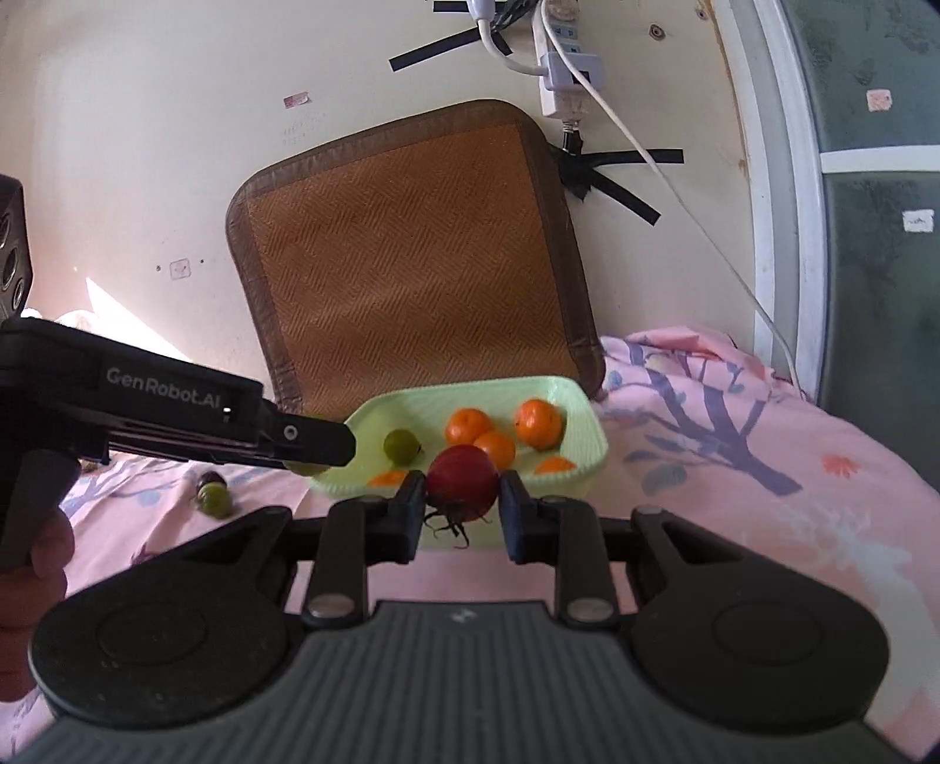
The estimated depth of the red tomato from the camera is 13 centimeters.
